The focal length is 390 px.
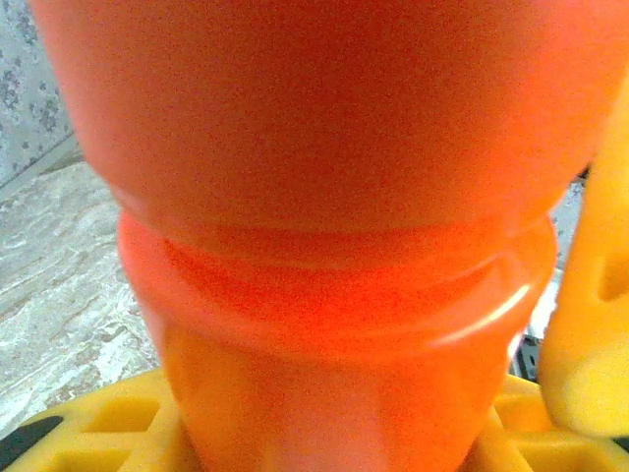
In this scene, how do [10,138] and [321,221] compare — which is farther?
[10,138]

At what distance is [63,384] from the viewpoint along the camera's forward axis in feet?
1.181

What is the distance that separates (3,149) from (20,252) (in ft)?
0.534

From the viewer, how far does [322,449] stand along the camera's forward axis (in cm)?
5.2

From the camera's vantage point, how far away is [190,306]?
4.7cm

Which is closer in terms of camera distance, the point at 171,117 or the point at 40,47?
the point at 171,117

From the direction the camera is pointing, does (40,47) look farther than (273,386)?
Yes

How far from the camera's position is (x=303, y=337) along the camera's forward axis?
0.044 m

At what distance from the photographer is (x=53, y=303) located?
0.411 meters

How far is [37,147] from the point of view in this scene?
56.5 cm

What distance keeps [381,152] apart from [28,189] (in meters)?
0.616

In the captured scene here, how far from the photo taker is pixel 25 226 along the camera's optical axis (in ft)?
1.533

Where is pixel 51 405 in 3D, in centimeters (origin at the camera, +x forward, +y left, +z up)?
(34.5, 24.3, -15.3)

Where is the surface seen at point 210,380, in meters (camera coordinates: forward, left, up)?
(0.049, 0.014, -0.018)

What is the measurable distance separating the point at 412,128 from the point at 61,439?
6.4 cm

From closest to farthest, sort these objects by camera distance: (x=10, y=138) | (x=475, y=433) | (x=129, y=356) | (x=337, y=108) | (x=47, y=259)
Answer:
(x=337, y=108) → (x=475, y=433) → (x=129, y=356) → (x=47, y=259) → (x=10, y=138)

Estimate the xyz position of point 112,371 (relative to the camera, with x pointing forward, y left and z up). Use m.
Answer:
(0.381, 0.206, -0.134)

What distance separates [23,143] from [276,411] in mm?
654

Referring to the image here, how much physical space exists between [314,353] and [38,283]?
0.491 m

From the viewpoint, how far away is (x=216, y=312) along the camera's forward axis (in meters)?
0.046

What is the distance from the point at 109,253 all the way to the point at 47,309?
94mm

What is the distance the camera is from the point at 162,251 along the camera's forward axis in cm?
5.2

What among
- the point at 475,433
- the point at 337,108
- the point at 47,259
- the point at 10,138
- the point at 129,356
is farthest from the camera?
the point at 10,138
